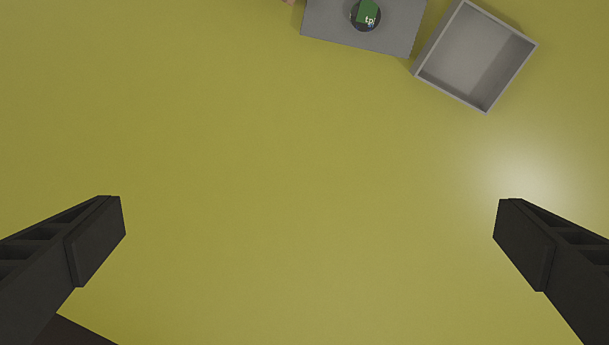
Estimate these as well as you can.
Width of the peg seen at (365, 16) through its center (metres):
0.021
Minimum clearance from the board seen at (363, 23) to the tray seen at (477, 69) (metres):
0.007
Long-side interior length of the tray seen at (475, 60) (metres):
0.063
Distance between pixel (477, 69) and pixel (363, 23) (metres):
0.098
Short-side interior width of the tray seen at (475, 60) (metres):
0.056
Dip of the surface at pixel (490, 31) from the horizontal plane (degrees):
0
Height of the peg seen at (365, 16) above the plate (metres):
0.006
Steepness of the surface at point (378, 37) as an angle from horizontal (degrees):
0
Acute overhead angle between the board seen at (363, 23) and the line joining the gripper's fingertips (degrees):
12
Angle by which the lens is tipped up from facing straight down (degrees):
27
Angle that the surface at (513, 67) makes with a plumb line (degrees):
1
